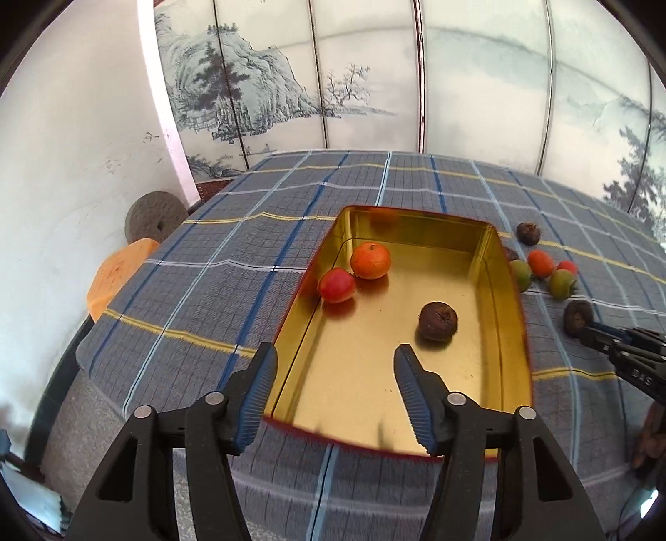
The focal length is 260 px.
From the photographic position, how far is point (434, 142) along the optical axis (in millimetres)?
797

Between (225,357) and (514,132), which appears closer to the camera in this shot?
(225,357)

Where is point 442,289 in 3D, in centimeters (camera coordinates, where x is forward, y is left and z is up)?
(24.6, -11.0, -0.8)

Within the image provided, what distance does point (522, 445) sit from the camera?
0.154ft

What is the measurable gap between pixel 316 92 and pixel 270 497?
4.258 ft

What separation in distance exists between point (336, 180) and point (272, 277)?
263mm

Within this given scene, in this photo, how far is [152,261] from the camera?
33.7cm

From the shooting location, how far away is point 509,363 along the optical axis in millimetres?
160

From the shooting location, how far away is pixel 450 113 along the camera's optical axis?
69.6 centimetres

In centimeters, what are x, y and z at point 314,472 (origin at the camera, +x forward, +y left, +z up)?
(14.0, 1.4, -13.1)

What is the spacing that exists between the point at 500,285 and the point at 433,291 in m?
0.07

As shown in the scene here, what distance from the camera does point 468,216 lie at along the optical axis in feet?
1.12

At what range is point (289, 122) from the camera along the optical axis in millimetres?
1076

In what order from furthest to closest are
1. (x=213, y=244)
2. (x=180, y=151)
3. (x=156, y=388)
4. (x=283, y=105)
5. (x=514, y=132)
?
1. (x=180, y=151)
2. (x=283, y=105)
3. (x=514, y=132)
4. (x=213, y=244)
5. (x=156, y=388)

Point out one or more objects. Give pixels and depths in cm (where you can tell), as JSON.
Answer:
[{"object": "round grey disc", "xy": [155, 217], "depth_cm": 124.8}, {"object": "white wall", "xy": [75, 167]}, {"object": "orange stool", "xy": [121, 271], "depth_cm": 61.9}, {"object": "red toffee tin", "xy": [421, 246], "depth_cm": 29.3}, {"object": "brown fruit", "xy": [438, 321], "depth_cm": 19.6}, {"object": "red tomato", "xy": [336, 285], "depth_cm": 22.9}]

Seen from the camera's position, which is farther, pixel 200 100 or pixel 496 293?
pixel 200 100

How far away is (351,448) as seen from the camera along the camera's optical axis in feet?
0.38

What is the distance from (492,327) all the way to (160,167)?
1.84 m
